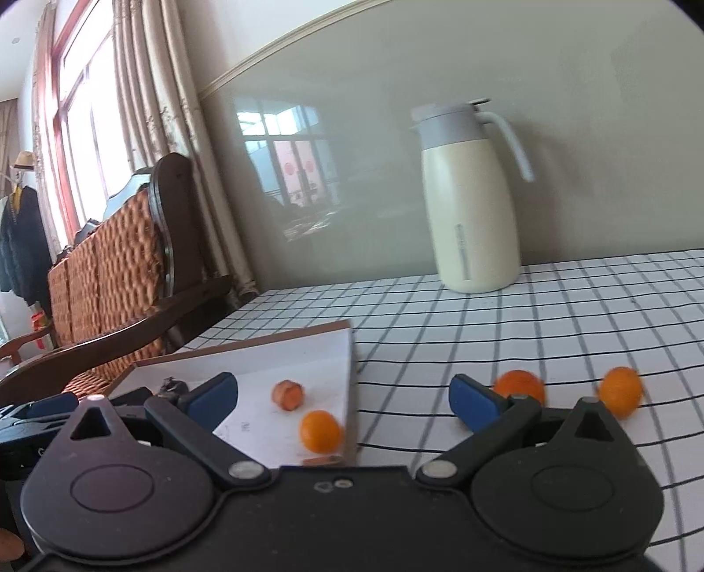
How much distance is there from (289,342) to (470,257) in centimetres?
26.7

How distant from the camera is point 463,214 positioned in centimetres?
41.7

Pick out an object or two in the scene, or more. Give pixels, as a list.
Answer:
- orange (519, 387)

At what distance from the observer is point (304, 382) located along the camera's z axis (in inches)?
13.74

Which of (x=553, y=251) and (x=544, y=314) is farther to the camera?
(x=553, y=251)

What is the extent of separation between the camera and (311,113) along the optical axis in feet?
1.954

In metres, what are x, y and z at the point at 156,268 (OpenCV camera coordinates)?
(-0.435, -0.070, 0.674)

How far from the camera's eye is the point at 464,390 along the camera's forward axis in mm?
114

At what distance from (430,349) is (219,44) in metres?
0.889

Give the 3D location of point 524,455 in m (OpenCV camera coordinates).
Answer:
(0.038, 0.033, 0.056)

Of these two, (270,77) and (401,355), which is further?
(270,77)

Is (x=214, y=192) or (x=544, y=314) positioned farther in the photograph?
(x=214, y=192)

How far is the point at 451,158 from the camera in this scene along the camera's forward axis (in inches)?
15.79

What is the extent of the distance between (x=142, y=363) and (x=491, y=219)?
0.537 meters

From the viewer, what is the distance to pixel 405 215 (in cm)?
59.5

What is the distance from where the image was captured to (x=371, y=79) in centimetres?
51.7

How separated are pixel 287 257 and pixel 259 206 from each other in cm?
14.0

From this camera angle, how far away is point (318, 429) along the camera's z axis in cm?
23.5
